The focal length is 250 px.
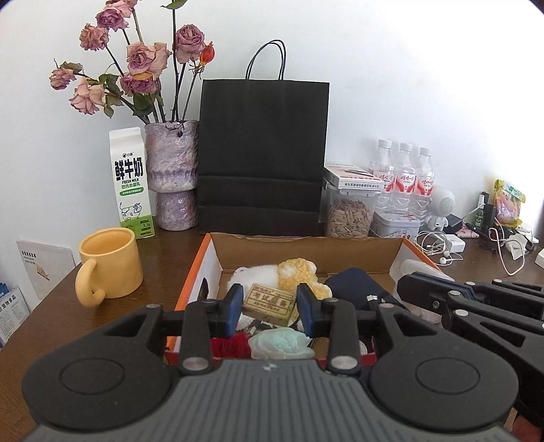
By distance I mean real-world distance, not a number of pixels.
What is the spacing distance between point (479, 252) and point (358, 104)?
0.50 metres

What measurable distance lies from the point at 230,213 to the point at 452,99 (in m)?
0.68

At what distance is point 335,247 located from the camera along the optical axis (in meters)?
0.39

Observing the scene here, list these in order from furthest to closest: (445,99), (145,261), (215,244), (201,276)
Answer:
(445,99)
(145,261)
(215,244)
(201,276)

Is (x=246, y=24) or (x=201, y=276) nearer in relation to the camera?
(x=201, y=276)

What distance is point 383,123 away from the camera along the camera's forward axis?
54.8 centimetres

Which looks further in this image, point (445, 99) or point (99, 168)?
point (99, 168)

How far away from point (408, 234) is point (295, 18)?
0.58m

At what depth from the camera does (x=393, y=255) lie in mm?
406

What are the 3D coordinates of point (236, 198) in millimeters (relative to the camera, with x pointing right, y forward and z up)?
(-70, 517, 59)

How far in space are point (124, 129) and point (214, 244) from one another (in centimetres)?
31.4

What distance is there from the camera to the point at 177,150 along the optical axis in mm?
469

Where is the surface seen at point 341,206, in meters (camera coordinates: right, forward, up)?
(0.147, 0.511, 0.044)

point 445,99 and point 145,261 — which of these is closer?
point 145,261

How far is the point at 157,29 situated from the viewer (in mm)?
454

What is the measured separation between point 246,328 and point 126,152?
0.39m

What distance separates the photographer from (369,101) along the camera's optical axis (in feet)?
1.74

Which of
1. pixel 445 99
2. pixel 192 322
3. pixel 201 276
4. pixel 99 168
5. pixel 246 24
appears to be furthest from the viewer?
pixel 99 168

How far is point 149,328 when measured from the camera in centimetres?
7.4

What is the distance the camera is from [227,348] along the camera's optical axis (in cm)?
22.1

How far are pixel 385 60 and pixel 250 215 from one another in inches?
20.16

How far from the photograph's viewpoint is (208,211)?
1.731ft

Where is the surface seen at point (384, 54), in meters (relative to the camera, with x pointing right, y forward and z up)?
(0.285, 0.478, 0.432)
